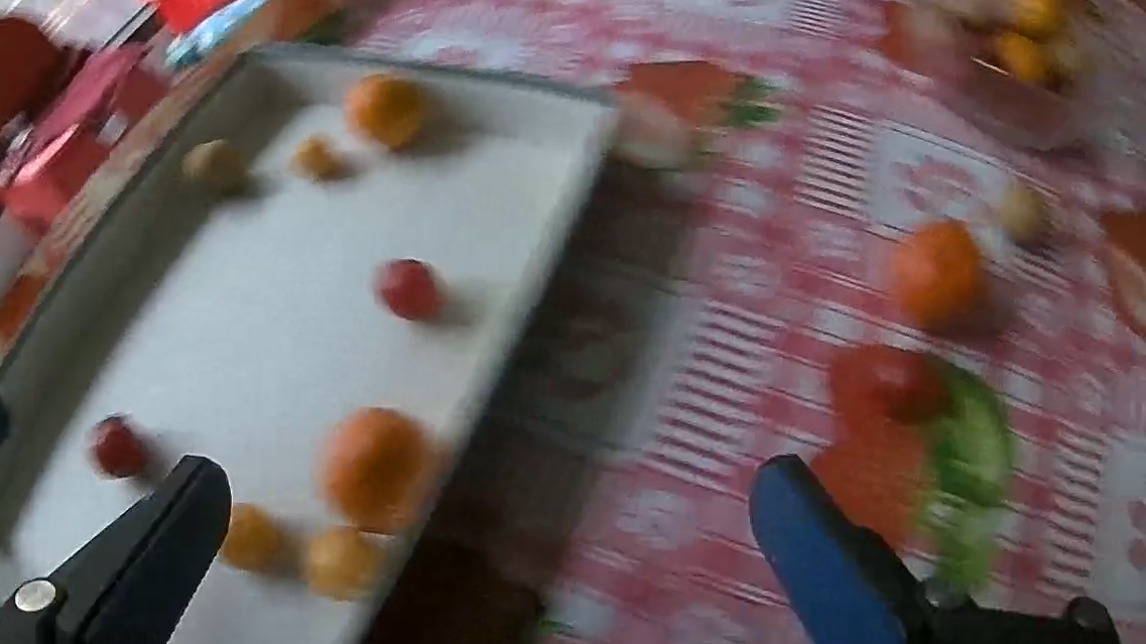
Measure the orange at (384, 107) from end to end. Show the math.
Physical span ≈ 3.0 cm
Edges: (370, 138), (399, 78)
Span in pixels = √((399 − 370)² + (138 − 78)²) = 67 px
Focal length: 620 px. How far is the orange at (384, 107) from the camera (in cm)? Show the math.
Depth = focal length × physical span ÷ span in pixels = 620 × 3.0 ÷ 67 = 27.8 cm
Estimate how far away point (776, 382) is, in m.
0.189
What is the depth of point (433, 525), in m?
0.187
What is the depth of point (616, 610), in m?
0.161
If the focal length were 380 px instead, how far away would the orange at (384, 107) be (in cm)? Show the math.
Depth = focal length × physical span ÷ span in pixels = 380 × 3.0 ÷ 67 = 17.0 cm
